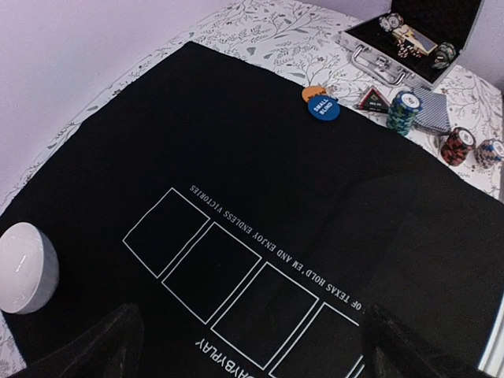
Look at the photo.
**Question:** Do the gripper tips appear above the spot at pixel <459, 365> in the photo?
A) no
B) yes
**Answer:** B)

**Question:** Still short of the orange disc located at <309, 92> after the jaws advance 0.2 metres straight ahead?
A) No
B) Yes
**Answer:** B)

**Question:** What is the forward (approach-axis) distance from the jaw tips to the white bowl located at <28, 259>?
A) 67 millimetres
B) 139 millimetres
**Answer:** B)

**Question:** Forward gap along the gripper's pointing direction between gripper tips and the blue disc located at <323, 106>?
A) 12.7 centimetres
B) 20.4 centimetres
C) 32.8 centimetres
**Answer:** C)

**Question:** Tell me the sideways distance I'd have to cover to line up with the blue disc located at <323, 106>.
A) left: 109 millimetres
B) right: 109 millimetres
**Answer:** B)

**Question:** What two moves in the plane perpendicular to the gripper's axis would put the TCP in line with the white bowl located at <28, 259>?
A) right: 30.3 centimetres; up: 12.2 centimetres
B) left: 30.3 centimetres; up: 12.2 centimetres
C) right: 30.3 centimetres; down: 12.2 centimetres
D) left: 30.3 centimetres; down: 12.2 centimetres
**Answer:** D)

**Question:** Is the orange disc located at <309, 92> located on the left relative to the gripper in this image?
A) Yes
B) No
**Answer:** B)

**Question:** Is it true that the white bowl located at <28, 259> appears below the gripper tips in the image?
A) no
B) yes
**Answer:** A)

